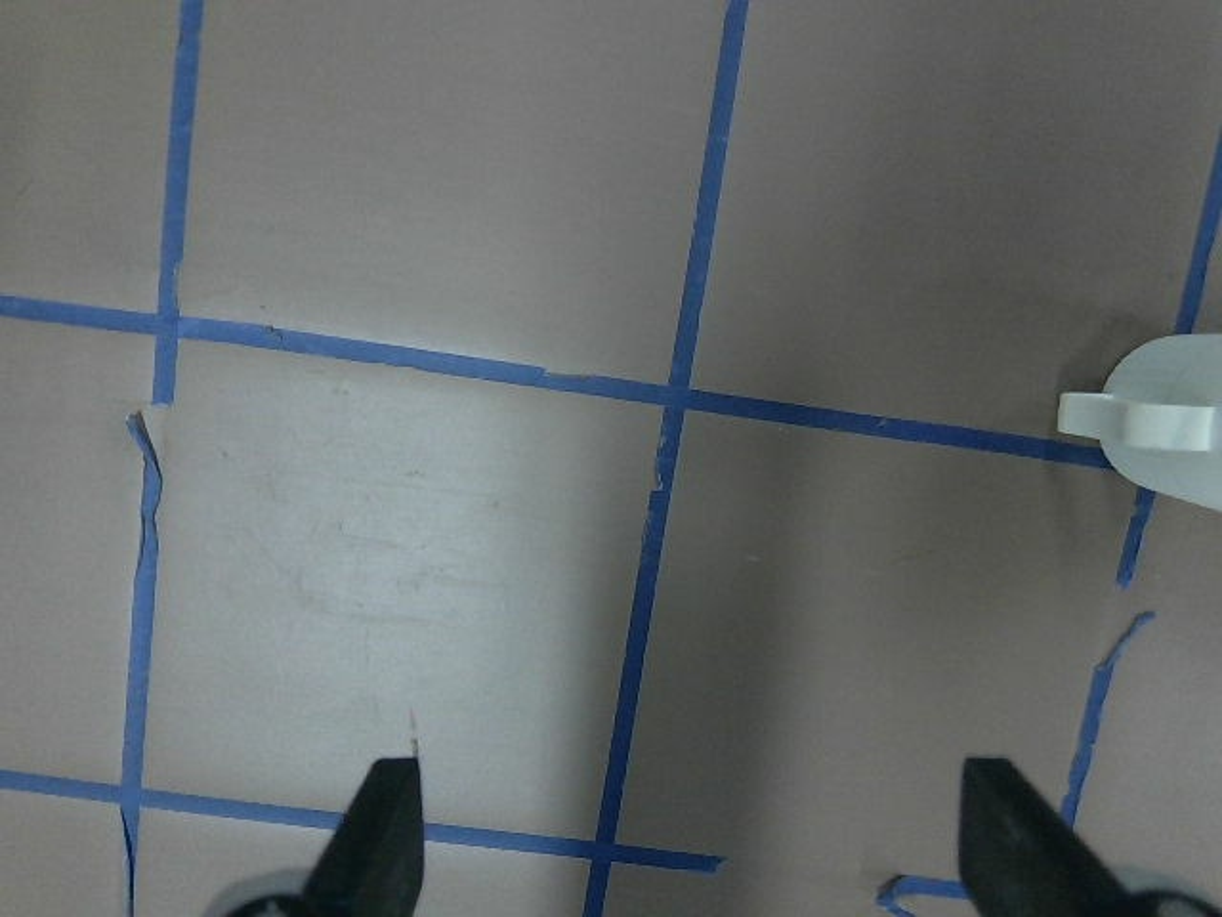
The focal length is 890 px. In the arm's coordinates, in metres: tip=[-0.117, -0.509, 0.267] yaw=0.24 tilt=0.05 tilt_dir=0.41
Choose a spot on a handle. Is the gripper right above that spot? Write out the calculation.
Handle: pixel (1169, 428)
Going straight down, the gripper lands at: (619, 520)
Offset right in the picture ≈ 0.218 m
Offset up in the picture ≈ 0.046 m
Picture right, in the arm's axes = (cos(yaw), sin(yaw)) = (cos(0.24), sin(0.24)) = (0.971, 0.238)
Picture up, in the arm's axes = (-sin(yaw), cos(yaw)) = (-0.238, 0.971)
Move = offset right × picture right + offset up × picture up = 0.218 × (0.971, 0.238) + 0.046 × (-0.238, 0.971) = (0.201, 0.097) m
New position = tip + move = (-0.117, -0.509) + (0.201, 0.097) = (0.084, -0.412) m
Length of the move = √(0.201² + 0.097²) = 0.223 m
Lined up (within 0.02 m)? 0.223 ≥ 0.02, so no
